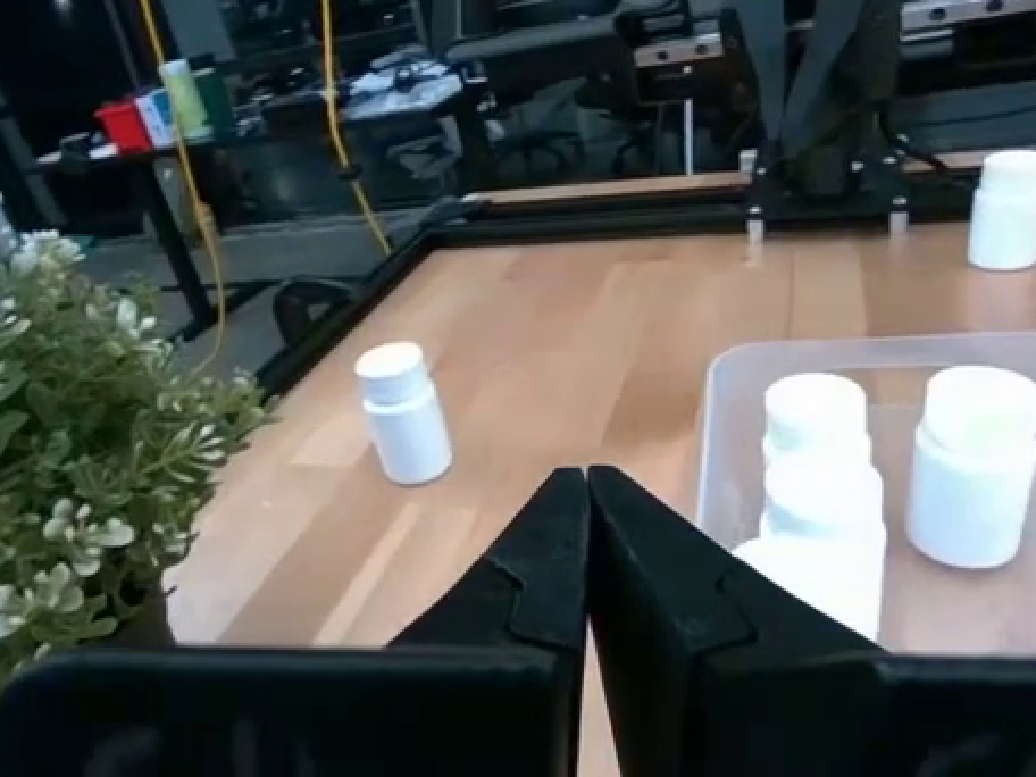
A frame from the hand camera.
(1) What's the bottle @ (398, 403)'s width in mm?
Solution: ~39 millimeters.
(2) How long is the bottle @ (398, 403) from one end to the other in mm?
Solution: ~77 millimeters.
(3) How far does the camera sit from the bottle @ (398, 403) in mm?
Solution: ~385 millimeters.
